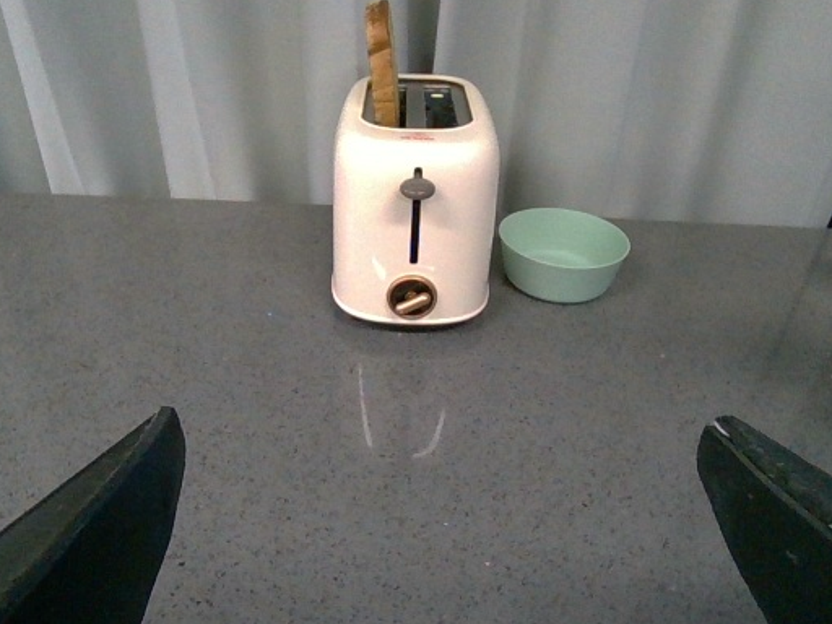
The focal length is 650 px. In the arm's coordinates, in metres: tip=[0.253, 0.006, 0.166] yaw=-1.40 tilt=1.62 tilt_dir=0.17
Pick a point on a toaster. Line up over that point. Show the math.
Toaster: pixel (416, 182)
Spot straight below the gripper: below the image
Gap right in the image: about 0.022 m
Gap up in the image: about 0.356 m
Image right, in the arm's axes = (cos(yaw), sin(yaw)) = (cos(-1.40), sin(-1.40)) = (0.170, -0.985)
Image up, in the arm's axes = (-sin(yaw), cos(yaw)) = (0.985, 0.170)
Move = gap right * image right + gap up * image up = 0.022 * (0.170, -0.985) + 0.356 * (0.985, 0.170) = (0.354, 0.039) m
Goal = tip + move = (0.253, 0.006) + (0.354, 0.039) = (0.607, 0.045) m
Length of the move = sqrt(0.354^2 + 0.039^2) = 0.356 m
Already lined up (within 0.02 m)? 0.356 >= 0.02, so no
